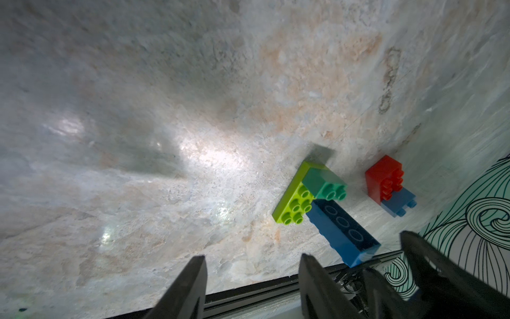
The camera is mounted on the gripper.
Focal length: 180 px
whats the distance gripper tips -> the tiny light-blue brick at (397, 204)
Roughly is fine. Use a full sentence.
The separation between the fingertips and the tiny light-blue brick at (397, 204) measures 214 millimeters.
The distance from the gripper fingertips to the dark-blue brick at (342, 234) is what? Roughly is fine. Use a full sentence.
Distance from the claw tips to the dark-blue brick at (342, 234) is estimated at 101 millimeters.
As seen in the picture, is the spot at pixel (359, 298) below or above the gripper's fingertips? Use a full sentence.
In the picture, the spot at pixel (359, 298) is below the gripper's fingertips.
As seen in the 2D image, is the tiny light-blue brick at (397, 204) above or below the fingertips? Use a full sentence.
In the 2D image, the tiny light-blue brick at (397, 204) is above the fingertips.
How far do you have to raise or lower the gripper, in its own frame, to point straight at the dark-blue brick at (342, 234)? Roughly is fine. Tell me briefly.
Move 36 millimeters down.
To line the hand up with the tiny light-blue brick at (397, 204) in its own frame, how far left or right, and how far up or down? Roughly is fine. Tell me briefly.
Go 177 millimeters to the right and 53 millimeters down.
